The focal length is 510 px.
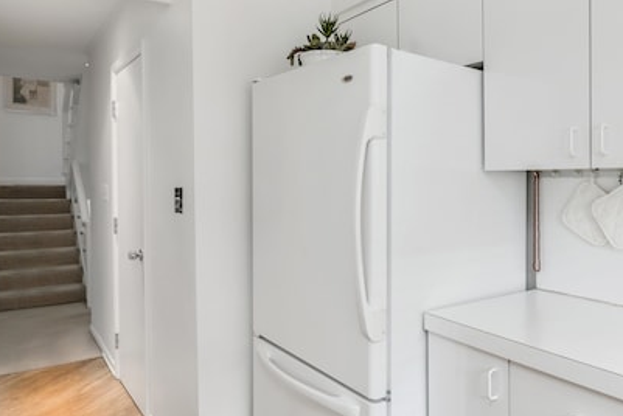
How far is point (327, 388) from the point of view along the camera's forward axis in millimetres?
1761

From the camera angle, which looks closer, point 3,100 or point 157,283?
point 157,283

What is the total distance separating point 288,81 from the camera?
1917 millimetres

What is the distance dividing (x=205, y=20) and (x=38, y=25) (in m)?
1.78

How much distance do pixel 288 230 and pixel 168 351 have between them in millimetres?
1082

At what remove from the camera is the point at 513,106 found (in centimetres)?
171

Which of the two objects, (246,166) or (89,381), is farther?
(89,381)

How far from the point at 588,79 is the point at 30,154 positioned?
7958mm

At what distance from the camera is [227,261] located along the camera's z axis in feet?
7.52

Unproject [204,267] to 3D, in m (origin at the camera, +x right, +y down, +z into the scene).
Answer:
(-0.45, 0.25, 2.23)

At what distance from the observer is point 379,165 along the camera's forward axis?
1.56 metres

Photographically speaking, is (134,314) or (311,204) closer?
(311,204)

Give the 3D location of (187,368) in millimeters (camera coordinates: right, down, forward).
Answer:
(-544, 712, 2355)

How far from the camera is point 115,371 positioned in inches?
146

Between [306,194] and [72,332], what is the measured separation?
3.78 m

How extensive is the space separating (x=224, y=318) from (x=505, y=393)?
1.29 meters

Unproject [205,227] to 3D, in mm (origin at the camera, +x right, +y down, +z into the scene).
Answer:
(-448, 80, 2239)

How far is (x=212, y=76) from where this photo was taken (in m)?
2.21

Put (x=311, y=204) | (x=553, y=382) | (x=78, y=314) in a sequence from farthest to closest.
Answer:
(x=78, y=314)
(x=311, y=204)
(x=553, y=382)

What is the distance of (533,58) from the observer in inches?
64.6

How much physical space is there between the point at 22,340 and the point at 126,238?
6.62 ft

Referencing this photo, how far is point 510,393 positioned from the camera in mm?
1382

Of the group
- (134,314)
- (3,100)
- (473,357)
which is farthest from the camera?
(3,100)
